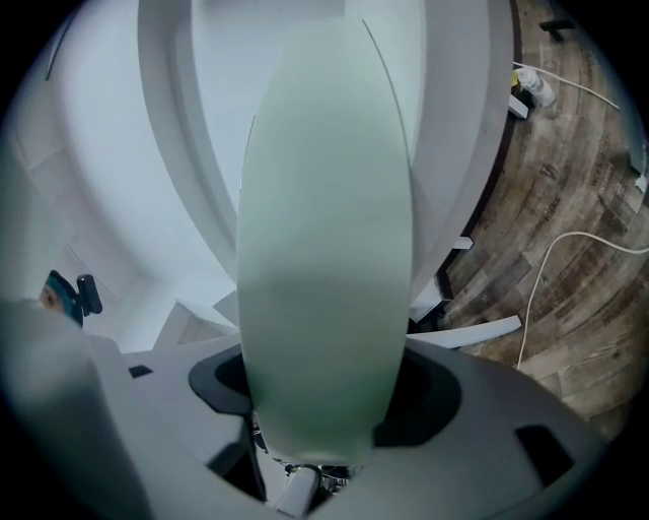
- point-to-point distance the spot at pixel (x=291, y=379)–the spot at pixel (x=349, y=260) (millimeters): 59
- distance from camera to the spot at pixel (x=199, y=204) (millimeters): 599
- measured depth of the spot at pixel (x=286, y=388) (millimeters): 58
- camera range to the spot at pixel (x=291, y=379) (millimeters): 58
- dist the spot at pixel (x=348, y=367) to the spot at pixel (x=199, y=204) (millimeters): 877
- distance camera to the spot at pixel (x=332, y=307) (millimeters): 57
